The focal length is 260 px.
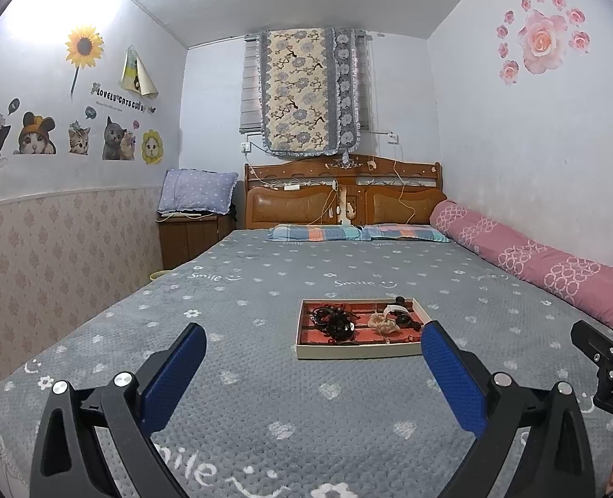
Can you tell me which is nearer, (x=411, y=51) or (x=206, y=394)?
(x=206, y=394)

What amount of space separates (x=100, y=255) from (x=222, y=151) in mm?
1450

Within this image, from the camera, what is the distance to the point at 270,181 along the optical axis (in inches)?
88.58

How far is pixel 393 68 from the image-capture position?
199.2 cm

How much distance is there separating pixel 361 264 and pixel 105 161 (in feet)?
5.65

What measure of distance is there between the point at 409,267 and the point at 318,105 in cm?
167.9

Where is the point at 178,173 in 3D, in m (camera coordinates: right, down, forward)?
(-1.147, -0.673, 2.082)

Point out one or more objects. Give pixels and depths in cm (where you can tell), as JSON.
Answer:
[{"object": "shallow cream tray", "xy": [354, 353], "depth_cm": 50.0}, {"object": "rolled pink quilt", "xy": [545, 265]}, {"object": "grey bedspread", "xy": [269, 278], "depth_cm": 101.1}, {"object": "nightstand", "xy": [189, 235], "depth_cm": 199.2}, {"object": "wooden headboard", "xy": [346, 189], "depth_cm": 216.3}, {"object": "pale pearl-like strand", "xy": [381, 324]}]

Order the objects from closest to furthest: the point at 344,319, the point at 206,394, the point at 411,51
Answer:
the point at 206,394
the point at 344,319
the point at 411,51

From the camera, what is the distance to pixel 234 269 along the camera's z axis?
1112 mm

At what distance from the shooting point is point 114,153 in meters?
1.36

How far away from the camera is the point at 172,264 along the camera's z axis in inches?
81.49

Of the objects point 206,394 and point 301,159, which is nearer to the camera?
point 206,394

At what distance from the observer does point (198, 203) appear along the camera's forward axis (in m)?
1.97

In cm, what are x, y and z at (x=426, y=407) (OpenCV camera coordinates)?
(20.1, 26.5, 34.7)

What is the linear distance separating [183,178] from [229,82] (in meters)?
1.05

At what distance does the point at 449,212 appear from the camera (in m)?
1.78

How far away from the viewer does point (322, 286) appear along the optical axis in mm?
929
